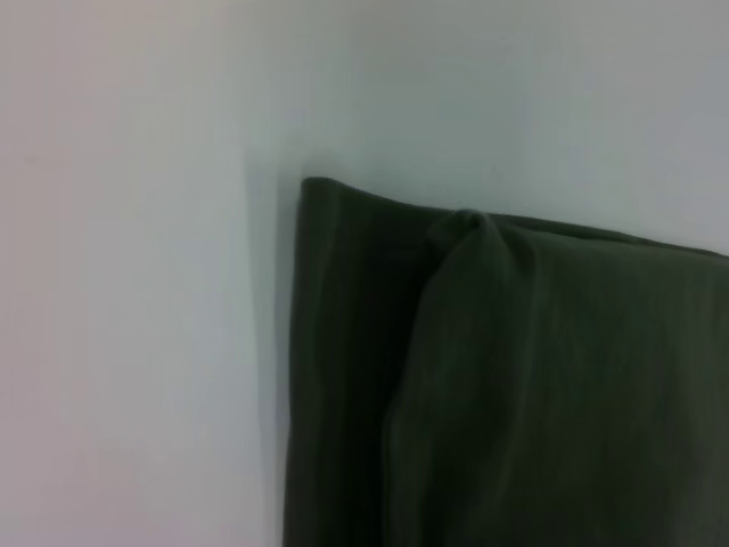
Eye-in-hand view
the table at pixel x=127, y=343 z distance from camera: 16.1 centimeters
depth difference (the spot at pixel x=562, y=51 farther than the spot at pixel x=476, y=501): 6.2 centimeters
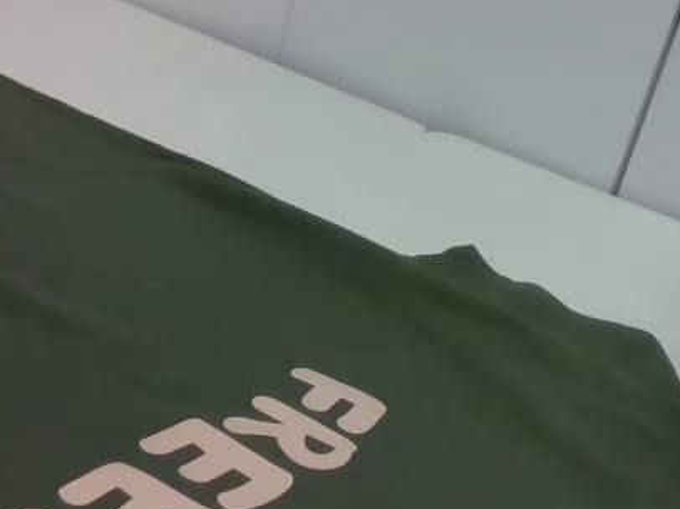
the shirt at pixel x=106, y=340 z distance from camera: 42.9 centimeters
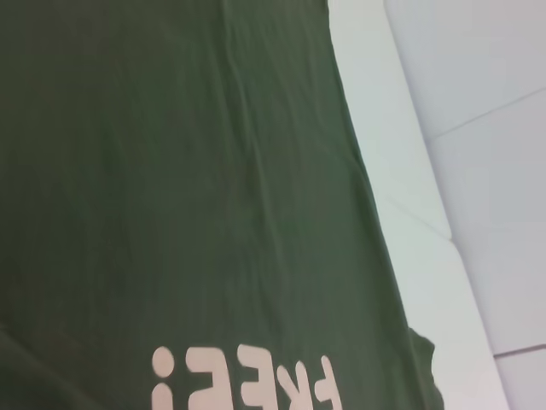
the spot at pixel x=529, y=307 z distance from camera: 73.3 centimeters
